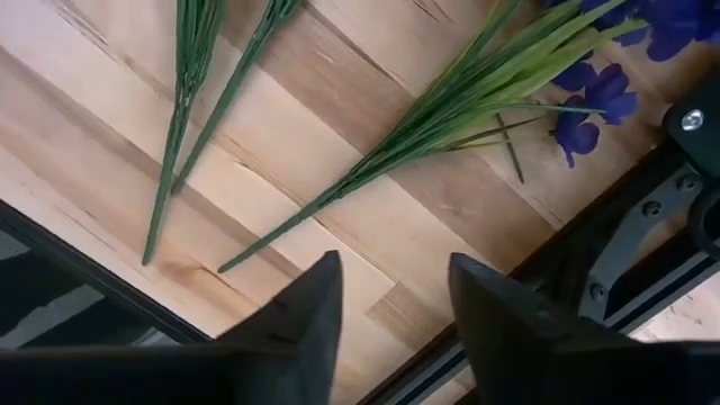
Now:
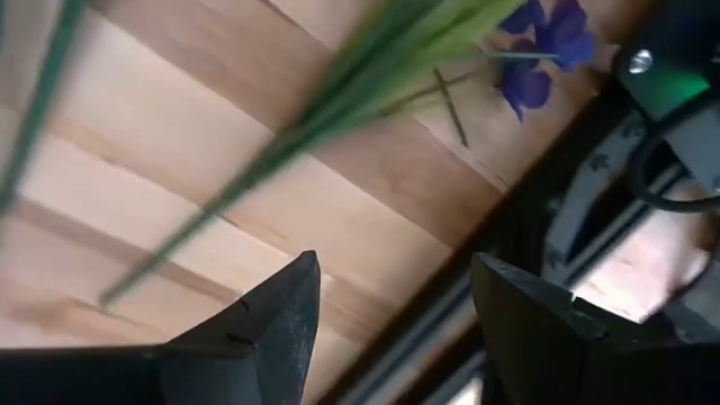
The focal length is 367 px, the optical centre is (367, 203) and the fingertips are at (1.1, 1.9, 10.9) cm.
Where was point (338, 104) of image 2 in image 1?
[414, 138]
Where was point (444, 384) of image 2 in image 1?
out of view
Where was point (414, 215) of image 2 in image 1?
[470, 237]
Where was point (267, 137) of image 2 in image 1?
[357, 159]
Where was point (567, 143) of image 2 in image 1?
[621, 189]
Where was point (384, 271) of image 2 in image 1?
[440, 284]
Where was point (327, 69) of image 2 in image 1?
[408, 111]
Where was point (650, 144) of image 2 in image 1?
[711, 197]
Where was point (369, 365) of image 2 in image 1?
[415, 371]
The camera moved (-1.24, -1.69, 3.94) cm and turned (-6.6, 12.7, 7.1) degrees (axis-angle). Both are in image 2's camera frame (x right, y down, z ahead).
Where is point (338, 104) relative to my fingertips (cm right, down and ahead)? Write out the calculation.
Match in image 1: (414, 138)
Lens distortion: small
With the camera's turn undone = (414, 138) rotated by (6.6, -12.7, -7.1) degrees = (321, 93)
Disparity in x = 321 - 338 = -17 px
Pixels from centre = 321 - 367 = -46 px
Depth = (focal length · move right - pixels from centre · move ahead) / disparity = (367 · (-1.24) - (-46) · 3.94) / (-17) = (-455.08 - (-181.24)) / (-17) = -273.84 / (-17) = 16.1 cm
Right of the camera = (x - centre x) · depth / focal length = (338 - 367) · 16.1 / 367 = -1.3 cm
Down from the camera = (y - centre y) · depth / focal length = (104 - 203) · 16.1 / 367 = -4.3 cm
Offset = (right, down, depth) - fingertips = (-1.3, -4.3, 16.1) - (1.1, 1.9, 10.9) = (-2.4, -6.2, 5.2) cm
If I closed now, would that point be between the fingertips? no
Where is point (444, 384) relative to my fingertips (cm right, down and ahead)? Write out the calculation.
Match in image 1: out of view, so can't triangulate
Depth ≈ 23.5 cm
Right of the camera = (x - centre x) · depth / focal length = (444 - 367) · 23.5 / 367 = 4.9 cm
Down from the camera = (y - centre y) · depth / focal length = (384 - 203) · 23.5 / 367 = 11.6 cm
Offset = (right, down, depth) - fingertips = (4.9, 11.6, 23.5) - (1.1, 1.9, 10.9) = (3.8, 9.7, 12.6) cm
If I closed now, would that point be between the fingertips? no
